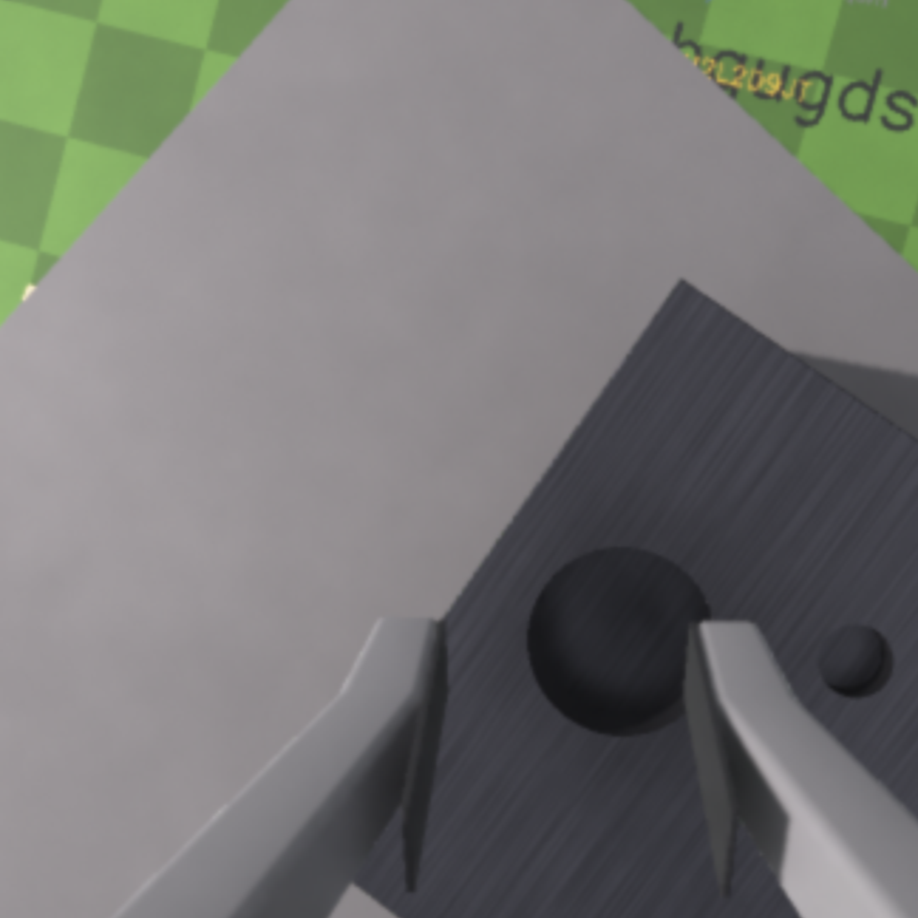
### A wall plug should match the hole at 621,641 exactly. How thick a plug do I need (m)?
0.04 m

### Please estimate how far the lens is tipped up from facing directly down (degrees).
11 degrees

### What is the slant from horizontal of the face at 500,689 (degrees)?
0 degrees

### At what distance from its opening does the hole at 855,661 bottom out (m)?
0.01 m

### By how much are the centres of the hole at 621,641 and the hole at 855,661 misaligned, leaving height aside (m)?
0.05 m

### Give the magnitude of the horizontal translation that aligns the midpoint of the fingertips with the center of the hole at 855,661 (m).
0.06 m

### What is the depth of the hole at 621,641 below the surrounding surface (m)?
0.02 m

